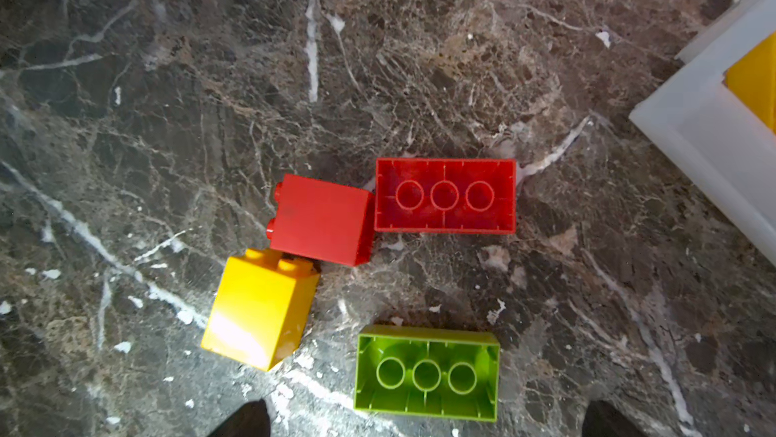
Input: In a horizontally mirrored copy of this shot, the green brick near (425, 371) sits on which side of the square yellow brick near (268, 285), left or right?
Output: left
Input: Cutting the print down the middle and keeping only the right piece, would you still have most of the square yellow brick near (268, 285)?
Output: no
